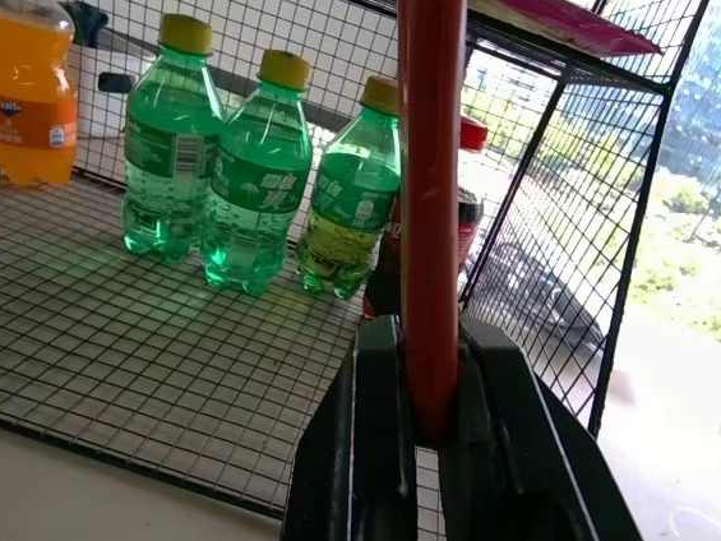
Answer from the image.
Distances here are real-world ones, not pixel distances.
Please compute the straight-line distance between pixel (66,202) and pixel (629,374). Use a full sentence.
In the real scene, pixel (66,202) and pixel (629,374) are separated by 0.485 m, point to point.
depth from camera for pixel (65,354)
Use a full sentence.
The estimated depth of pixel (65,354) from the camera is 0.253 m.
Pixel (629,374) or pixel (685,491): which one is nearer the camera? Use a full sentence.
Between pixel (629,374) and pixel (685,491), the one more in the foreground is pixel (685,491).
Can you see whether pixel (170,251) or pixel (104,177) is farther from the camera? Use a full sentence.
Of the two, pixel (170,251) and pixel (104,177), the farther is pixel (104,177).
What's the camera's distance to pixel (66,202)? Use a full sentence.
Along the camera's viewing axis, pixel (66,202) is 0.391 m out.
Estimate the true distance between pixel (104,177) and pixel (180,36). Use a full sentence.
From pixel (104,177) to pixel (180,36) it is 0.189 m.
